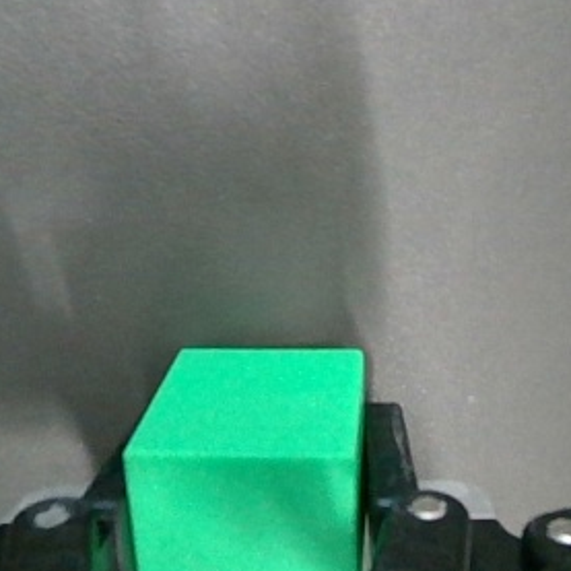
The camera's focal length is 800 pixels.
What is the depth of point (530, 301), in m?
0.169
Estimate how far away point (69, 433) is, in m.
0.155
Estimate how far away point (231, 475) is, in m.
0.123
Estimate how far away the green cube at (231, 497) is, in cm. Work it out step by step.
True size ~ 3.6 cm
Opposite edges: (126, 496), (359, 499)
Apparent size = sqrt((359 - 126)**2 + (499 - 496)**2) = 233 px
Depth = focal length * true size / apparent size = 800 * 3.6 / 233 = 12.4 cm
